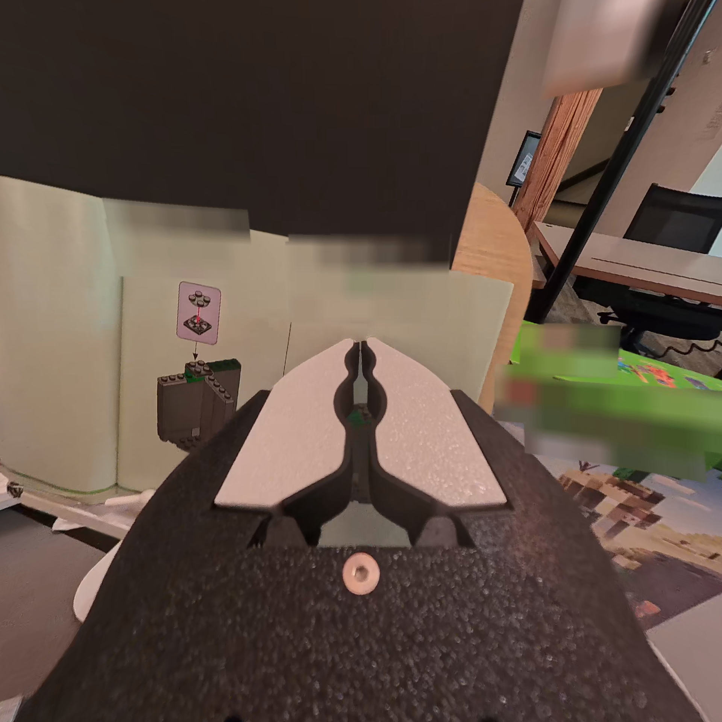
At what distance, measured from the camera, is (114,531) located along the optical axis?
7.08 inches

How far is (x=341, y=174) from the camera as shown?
0.14 m

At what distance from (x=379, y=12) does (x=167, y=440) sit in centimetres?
23.2

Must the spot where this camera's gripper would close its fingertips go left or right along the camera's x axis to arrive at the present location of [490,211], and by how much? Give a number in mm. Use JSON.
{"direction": "right", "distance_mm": 56}

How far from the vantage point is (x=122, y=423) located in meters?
0.18

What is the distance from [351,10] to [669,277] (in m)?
1.58

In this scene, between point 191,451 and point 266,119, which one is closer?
point 266,119

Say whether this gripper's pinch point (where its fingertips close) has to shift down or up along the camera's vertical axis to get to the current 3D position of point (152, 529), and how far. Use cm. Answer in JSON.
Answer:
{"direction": "down", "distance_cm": 4.1}

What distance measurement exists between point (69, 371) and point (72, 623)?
265 mm

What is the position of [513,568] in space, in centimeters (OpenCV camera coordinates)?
(2.5, 3.4, 5.0)

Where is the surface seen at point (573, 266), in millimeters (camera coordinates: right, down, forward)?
(721, -323, 1030)

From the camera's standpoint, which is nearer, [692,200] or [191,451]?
[191,451]

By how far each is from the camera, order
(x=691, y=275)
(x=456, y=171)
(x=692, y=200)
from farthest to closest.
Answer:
(x=692, y=200), (x=691, y=275), (x=456, y=171)

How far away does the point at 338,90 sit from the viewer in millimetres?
131

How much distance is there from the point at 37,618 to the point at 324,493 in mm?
397

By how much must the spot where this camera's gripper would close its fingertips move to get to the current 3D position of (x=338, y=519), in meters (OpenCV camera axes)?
(-0.013, 0.096, 0.024)

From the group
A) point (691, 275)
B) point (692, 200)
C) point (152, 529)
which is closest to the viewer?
point (152, 529)

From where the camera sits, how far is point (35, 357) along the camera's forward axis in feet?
0.56

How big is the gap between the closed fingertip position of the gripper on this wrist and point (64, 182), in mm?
174

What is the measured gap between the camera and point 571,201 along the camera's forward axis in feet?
16.17

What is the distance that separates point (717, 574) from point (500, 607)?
29.3 centimetres

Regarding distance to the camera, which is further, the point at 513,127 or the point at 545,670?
the point at 513,127

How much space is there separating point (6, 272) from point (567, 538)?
0.26 metres

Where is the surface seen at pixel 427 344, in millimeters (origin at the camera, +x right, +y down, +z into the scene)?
(31, -8, 142)

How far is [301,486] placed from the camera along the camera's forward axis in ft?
0.22

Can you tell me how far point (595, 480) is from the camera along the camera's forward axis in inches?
8.35

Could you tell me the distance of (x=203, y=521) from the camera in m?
0.06
